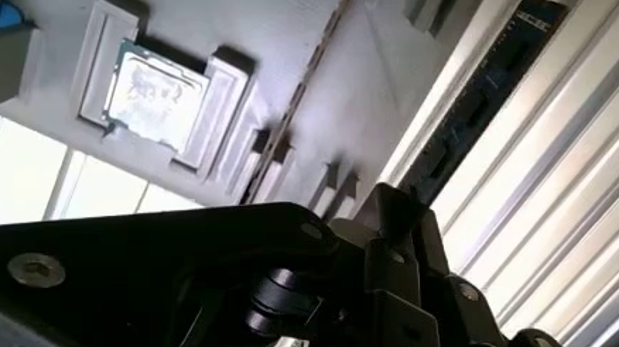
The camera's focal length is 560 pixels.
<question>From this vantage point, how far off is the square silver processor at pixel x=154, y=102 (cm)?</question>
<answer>23.7</answer>
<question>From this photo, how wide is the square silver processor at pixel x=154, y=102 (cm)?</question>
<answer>3.6</answer>
